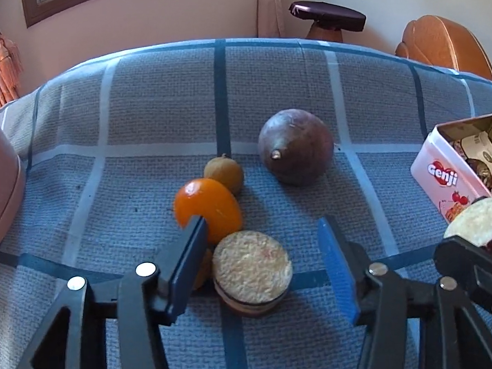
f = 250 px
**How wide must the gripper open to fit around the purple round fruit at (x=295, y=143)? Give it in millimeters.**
50 mm

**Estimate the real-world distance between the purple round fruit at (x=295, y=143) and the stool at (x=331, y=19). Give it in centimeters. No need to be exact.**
179 cm

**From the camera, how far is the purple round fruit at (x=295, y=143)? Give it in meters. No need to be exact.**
0.15 m

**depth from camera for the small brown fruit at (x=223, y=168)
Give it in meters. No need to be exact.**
0.16 m

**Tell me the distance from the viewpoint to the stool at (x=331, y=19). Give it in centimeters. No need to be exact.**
156 cm

